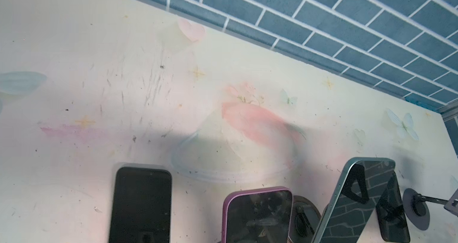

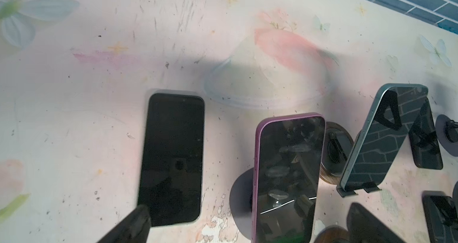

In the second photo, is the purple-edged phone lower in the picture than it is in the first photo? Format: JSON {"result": "no"}
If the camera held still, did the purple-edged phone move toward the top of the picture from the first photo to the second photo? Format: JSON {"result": "yes"}
